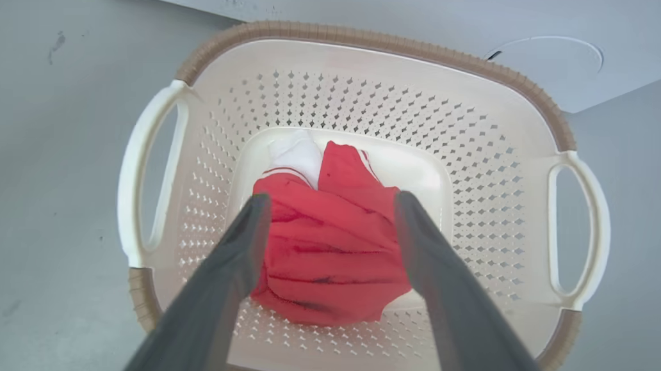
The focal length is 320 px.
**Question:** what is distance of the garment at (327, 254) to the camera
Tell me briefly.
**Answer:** The camera is 27.7 cm from the garment at (327, 254).

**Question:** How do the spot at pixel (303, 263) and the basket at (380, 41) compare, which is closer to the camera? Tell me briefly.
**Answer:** The basket at (380, 41) is closer.

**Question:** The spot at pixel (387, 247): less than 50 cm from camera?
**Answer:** Yes.

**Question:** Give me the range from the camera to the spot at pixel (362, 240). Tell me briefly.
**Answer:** I'd say 27.1 cm.

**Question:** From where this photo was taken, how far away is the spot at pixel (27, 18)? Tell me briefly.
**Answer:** Maybe 36.9 cm.

